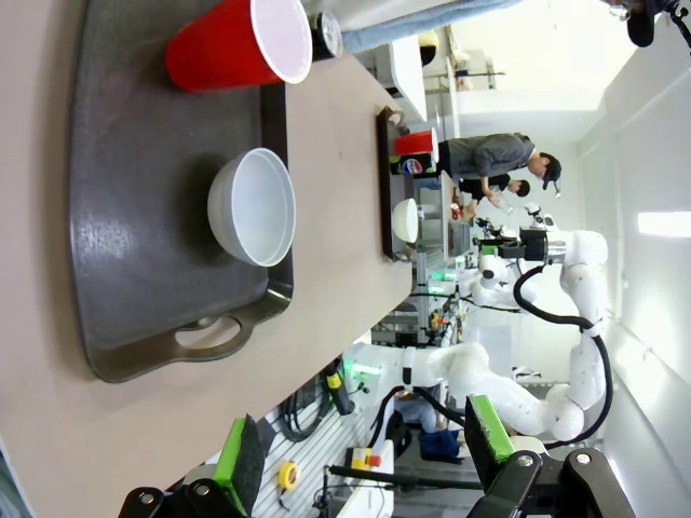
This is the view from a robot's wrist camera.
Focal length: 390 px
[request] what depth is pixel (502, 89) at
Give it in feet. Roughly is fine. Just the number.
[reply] 12
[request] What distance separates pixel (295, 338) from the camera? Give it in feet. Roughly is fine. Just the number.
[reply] 2
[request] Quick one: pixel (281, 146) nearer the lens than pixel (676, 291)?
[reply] yes
